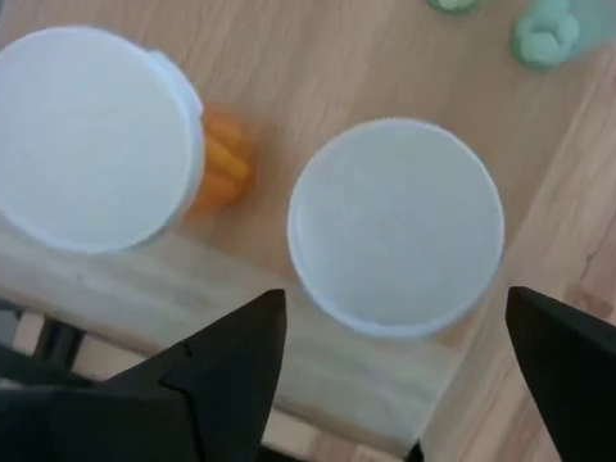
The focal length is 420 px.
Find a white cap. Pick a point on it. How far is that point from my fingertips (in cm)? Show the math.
Where the fingertips would meet: pixel (397, 307), depth: about 11.0 cm
White cap: pixel (85, 132), depth: about 8.5 cm
Ahead = object depth - fingertip depth = 8.5 - 11.0 = -2.5 cm
Right of the fingertips: about -6.7 cm
Down from the fingertips: about -4.0 cm
Straight-line distance = sqrt(ahead^2 + right^2 + down^2) = sqrt((-2.5)^2 + (-6.7)^2 + (-4.0)^2) = 8.2 cm
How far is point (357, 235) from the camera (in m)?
0.084
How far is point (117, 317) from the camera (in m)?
0.155
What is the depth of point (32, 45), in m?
0.081
